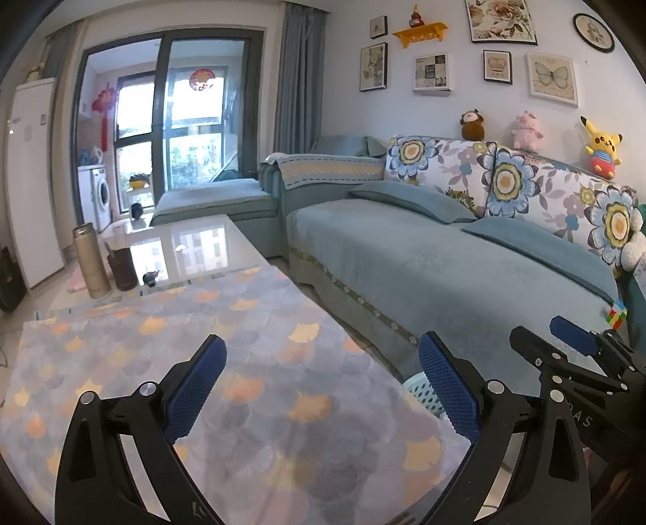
**Estimate the distance from the camera to the surface at 298,123. A rough figure will do.**
Approximately 221 cm.

**Distance between the dark cup at 123,268 and the surface at 170,244 please
A rough figure will do.**
Around 31 cm, point to point.

**the depth at the surface at 498,171? A rough figure will do.**
Somewhere near 84 cm.

**For this image, determine the depth of the dark cup at 123,268. A rough figure will do.**
That's 46 cm.

